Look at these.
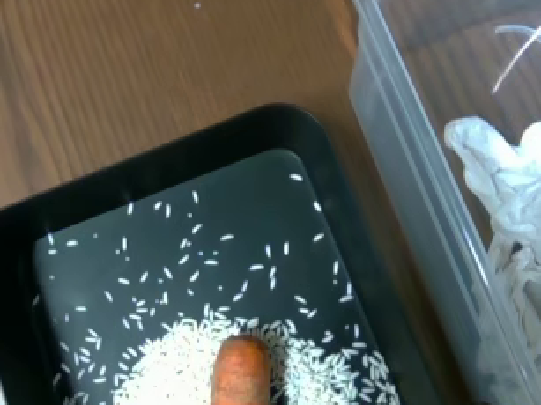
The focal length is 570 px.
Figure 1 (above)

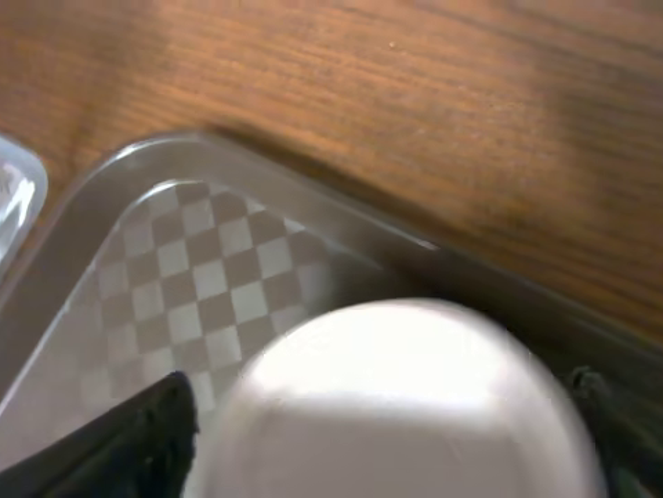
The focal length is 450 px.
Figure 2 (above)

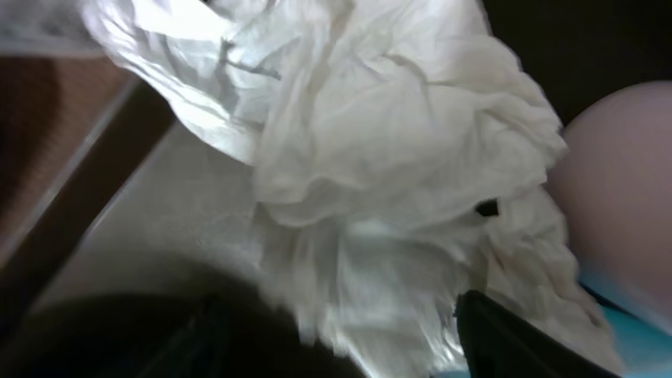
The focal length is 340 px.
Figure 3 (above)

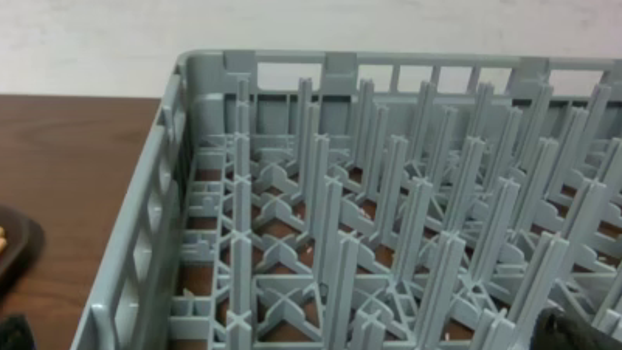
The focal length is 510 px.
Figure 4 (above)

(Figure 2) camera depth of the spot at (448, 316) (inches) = 2.7
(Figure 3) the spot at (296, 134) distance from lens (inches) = 4.0
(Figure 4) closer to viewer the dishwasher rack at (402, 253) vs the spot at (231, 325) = spot at (231, 325)
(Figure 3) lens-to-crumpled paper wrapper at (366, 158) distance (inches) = 4.0
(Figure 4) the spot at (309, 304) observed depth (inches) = 12.3
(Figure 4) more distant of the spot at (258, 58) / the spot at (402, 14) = spot at (402, 14)
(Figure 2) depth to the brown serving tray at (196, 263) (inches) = 6.7
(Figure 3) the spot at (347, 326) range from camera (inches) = 4.6
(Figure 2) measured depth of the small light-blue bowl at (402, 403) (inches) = 2.6
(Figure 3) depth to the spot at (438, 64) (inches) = 3.9
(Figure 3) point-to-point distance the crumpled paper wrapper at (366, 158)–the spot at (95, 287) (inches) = 4.5
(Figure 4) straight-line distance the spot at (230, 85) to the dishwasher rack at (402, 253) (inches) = 9.2
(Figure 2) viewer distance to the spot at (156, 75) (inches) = 7.8
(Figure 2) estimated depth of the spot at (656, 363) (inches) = 5.0
